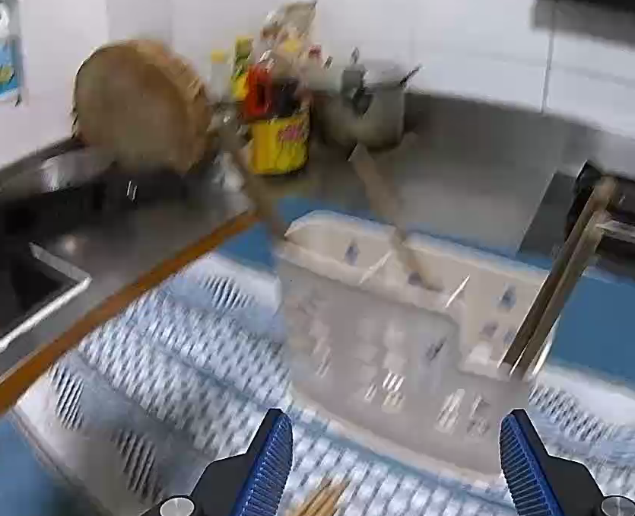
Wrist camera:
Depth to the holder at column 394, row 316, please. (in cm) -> 27.3
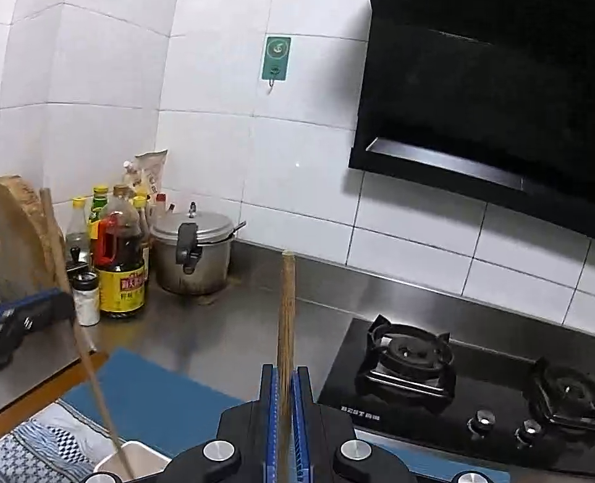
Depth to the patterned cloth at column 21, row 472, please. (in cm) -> 31.1
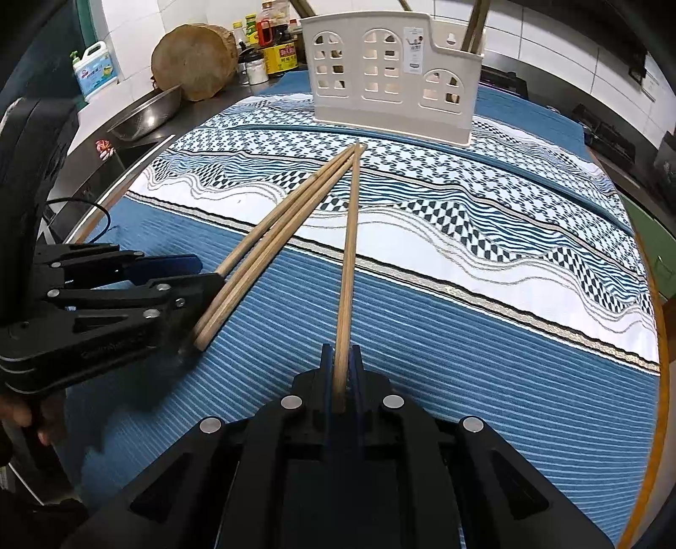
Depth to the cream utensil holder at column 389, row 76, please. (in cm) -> 19.1
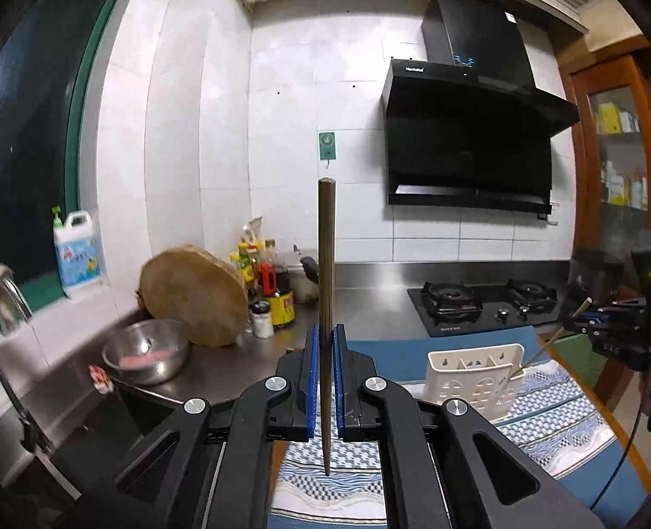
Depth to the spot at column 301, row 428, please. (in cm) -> 6.5
